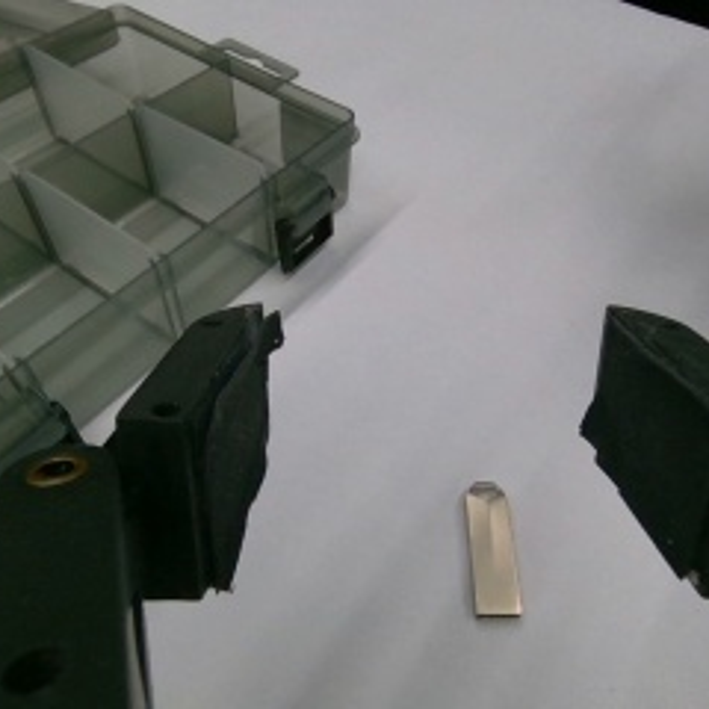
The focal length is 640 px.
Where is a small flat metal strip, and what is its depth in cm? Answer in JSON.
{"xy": [491, 547], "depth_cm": 18.1}
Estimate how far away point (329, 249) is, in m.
0.252
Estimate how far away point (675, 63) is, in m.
0.366
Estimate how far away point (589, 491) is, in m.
0.198
